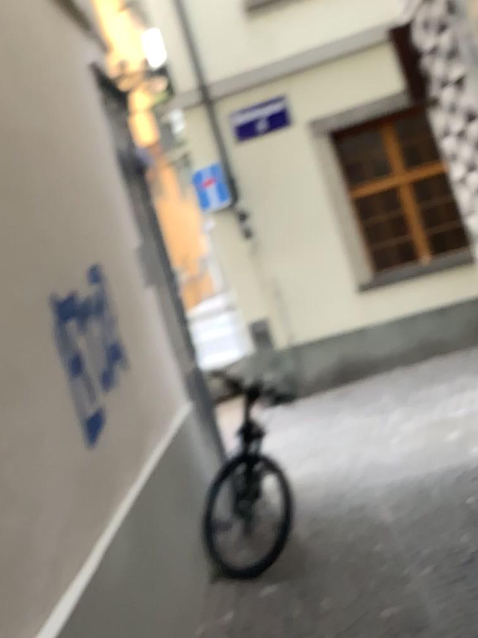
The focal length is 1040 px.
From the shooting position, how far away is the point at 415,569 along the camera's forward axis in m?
4.98

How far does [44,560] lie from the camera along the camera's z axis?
9.70 ft

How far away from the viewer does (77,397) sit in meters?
4.11

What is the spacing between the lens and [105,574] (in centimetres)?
350

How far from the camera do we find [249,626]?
4.76 meters

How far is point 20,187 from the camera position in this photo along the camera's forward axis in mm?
3976

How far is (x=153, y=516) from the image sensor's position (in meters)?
4.80
